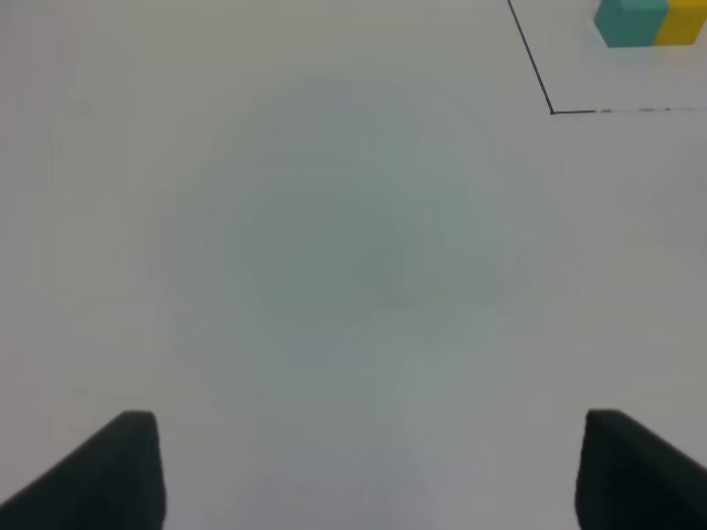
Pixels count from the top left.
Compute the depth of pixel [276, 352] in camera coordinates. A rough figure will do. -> Estimated at 0.39 m.
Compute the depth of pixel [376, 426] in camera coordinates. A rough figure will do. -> Estimated at 0.37 m.
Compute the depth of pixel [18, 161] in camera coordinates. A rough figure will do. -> Estimated at 0.47 m.
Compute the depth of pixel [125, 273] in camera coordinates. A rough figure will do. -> Estimated at 0.42 m.
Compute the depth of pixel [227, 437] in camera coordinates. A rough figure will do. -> Estimated at 0.36 m.
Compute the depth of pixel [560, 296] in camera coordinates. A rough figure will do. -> Estimated at 0.42 m.
